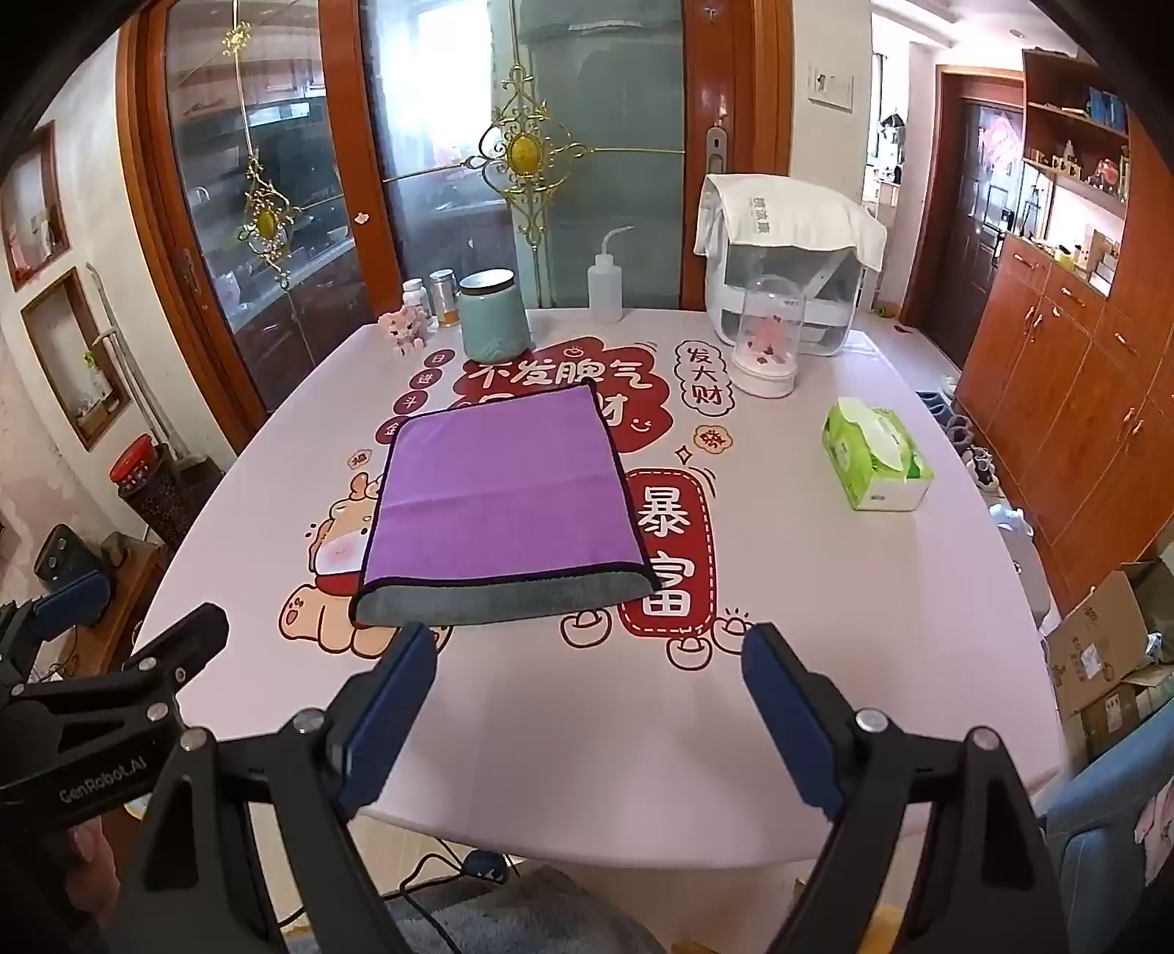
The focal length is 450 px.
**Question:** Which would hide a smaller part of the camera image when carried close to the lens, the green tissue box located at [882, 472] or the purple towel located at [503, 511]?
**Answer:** the green tissue box

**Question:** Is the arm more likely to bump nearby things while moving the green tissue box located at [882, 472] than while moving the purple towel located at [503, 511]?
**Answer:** no

